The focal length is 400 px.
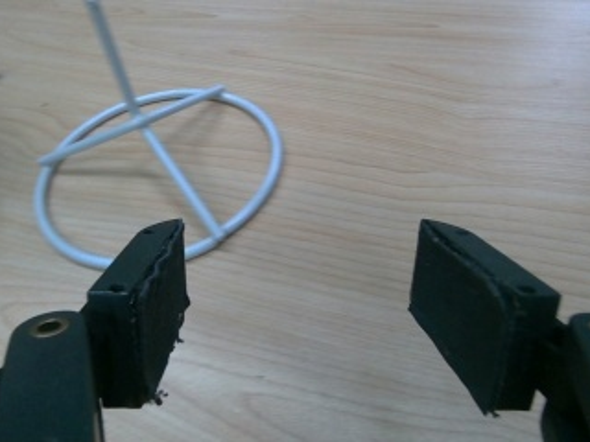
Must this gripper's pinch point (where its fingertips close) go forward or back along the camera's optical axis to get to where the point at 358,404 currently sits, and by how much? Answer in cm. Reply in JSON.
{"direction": "forward", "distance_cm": 2.6}

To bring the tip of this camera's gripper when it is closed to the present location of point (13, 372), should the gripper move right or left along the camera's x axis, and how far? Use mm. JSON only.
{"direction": "left", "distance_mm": 39}

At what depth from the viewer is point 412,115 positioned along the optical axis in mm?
232

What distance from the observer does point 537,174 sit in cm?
19.9

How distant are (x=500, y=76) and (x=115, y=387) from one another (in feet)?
0.871

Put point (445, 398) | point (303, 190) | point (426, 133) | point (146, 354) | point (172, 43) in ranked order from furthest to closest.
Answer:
point (172, 43)
point (426, 133)
point (303, 190)
point (445, 398)
point (146, 354)

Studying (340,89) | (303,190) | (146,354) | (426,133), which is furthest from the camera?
(340,89)

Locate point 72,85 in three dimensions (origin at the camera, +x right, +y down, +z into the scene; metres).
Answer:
(-0.161, -0.098, 0.277)

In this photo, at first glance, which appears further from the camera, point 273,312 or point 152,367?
point 273,312

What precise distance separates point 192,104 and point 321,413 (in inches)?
7.18

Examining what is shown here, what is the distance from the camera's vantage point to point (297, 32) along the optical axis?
0.301m

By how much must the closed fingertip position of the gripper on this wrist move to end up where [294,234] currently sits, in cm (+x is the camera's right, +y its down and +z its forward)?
(-0.1, 0.0, 7.1)

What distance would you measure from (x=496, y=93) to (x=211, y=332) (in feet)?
0.683

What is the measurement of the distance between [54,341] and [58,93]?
0.275 meters

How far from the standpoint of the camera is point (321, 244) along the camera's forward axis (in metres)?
0.180

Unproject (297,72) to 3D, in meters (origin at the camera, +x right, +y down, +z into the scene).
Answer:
(0.001, -0.099, 0.267)

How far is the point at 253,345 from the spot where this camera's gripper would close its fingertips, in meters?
0.060

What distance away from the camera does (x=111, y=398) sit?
0.227ft

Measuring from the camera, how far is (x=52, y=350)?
0.057 m

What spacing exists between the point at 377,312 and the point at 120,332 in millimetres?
112

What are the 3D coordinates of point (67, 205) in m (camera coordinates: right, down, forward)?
(-0.121, -0.008, 0.204)

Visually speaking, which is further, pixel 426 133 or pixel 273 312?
pixel 426 133

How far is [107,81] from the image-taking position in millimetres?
278

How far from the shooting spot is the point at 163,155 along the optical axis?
0.192 m

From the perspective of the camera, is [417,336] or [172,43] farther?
[172,43]

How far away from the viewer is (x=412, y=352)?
0.487ft

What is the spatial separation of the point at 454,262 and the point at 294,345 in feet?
0.274
